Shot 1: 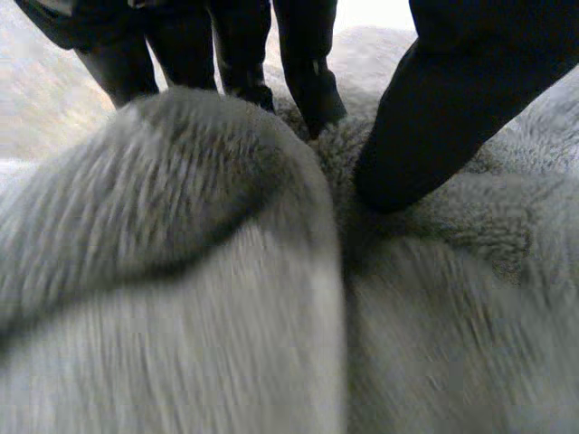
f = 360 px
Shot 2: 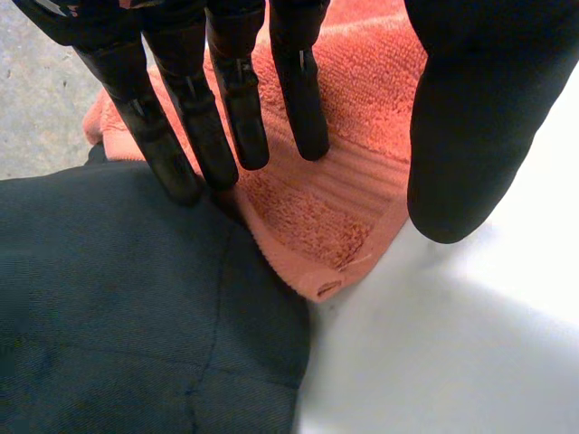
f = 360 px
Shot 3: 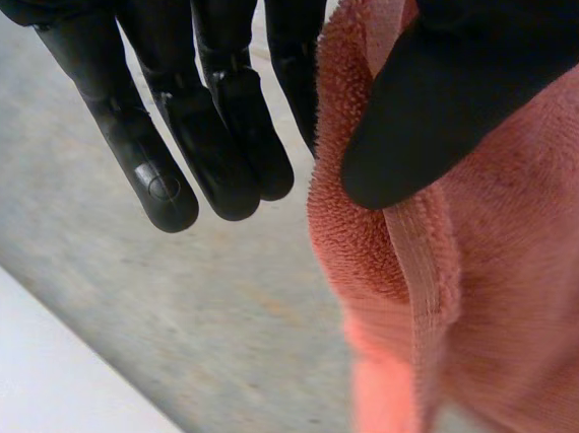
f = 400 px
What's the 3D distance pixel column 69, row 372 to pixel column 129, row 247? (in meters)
0.206 m
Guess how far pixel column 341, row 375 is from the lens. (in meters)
Maybe 0.523 m.
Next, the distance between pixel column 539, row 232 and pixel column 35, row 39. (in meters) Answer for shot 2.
roughly 0.647 m
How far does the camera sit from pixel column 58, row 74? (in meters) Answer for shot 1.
Around 0.476 m.
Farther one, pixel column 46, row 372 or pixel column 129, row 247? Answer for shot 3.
Probably pixel column 129, row 247.
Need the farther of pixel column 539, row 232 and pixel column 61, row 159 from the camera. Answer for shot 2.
Pixel column 61, row 159 is further.
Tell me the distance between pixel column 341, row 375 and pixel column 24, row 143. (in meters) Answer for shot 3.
Close to 0.744 m.
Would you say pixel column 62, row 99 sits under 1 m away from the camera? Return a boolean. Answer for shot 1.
True
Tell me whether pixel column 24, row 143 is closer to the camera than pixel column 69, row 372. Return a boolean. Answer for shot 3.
False
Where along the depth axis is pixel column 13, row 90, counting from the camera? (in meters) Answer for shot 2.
Somewhere near 0.501 m.
